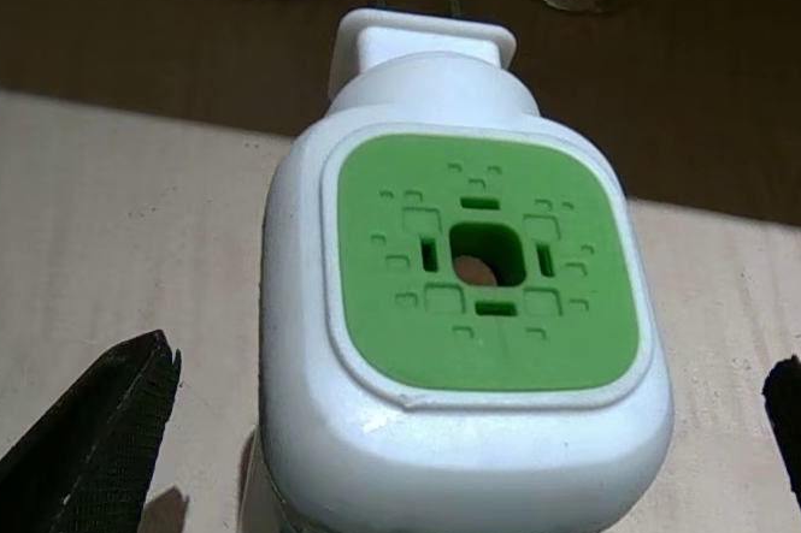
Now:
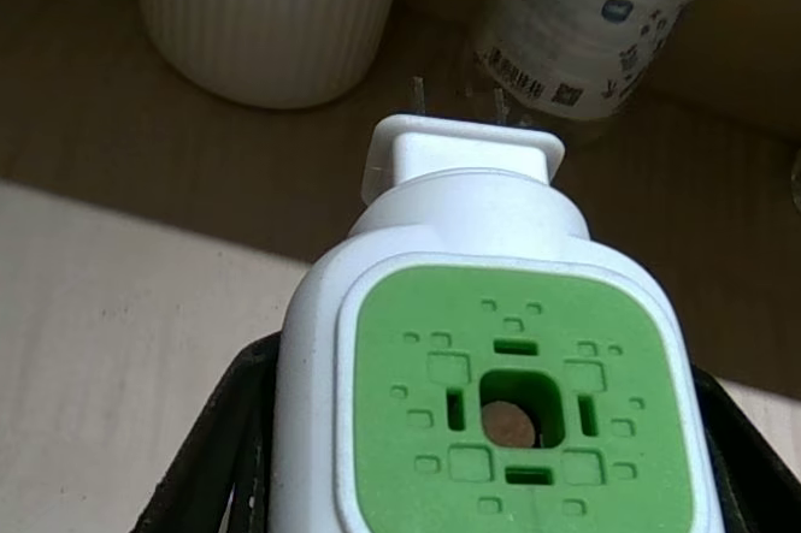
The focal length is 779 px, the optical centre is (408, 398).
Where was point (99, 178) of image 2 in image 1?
[111, 80]
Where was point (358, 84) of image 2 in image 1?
out of view
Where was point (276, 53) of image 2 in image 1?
out of view
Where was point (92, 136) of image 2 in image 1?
[100, 39]
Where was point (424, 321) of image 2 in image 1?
moved
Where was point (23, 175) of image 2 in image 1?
[32, 84]
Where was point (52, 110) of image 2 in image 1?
[55, 16]
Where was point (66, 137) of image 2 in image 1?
[73, 42]
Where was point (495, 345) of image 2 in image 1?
moved
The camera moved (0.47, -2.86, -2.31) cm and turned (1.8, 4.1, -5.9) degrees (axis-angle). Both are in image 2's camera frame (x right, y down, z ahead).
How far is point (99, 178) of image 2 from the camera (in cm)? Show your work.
Match in image 1: (111, 80)
Lens distortion: small
With the camera's turn undone = (111, 80) rotated by (-1.8, -4.1, 5.9) degrees = (84, 67)
Parallax in y = 67 - 178 = -111 px
Pixels from centre = 67 - 398 = -331 px
Depth = (focal length × move down - pixels from centre × move ahead) / parallax = (779 × (-2.86) - (-331) × (-2.31)) / (-111) = (-2227.94 - 764.61) / (-111) = -2992.55 / (-111) = 27.0 cm
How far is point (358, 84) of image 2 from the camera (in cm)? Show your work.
Match in image 1: out of view, so can't triangulate
Depth ≈ 31.7 cm
